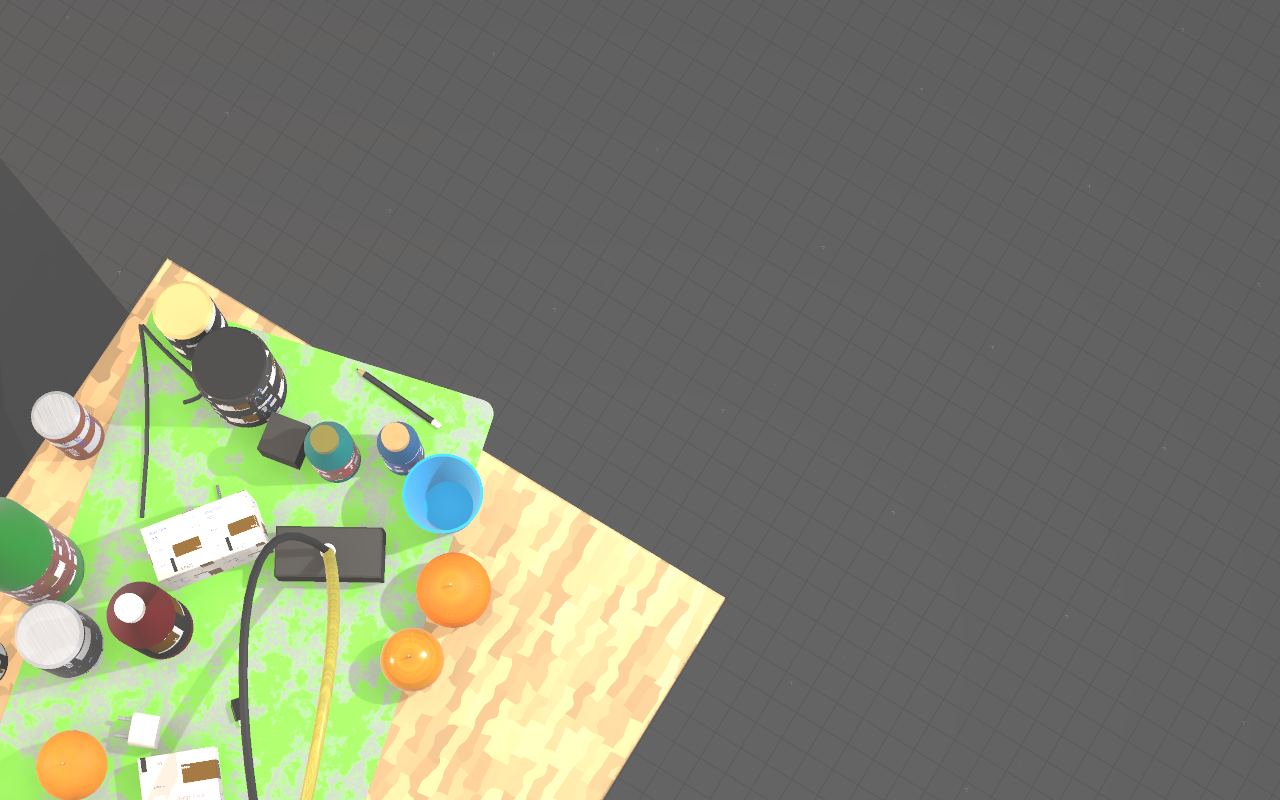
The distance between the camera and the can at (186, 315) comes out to 2.69 m.
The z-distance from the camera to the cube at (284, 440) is 2.74 m.
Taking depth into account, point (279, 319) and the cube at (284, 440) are 1.07 m apart.
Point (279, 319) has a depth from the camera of 3.79 m.
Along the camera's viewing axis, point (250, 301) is 3.79 m out.
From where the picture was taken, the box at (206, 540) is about 2.68 m away.
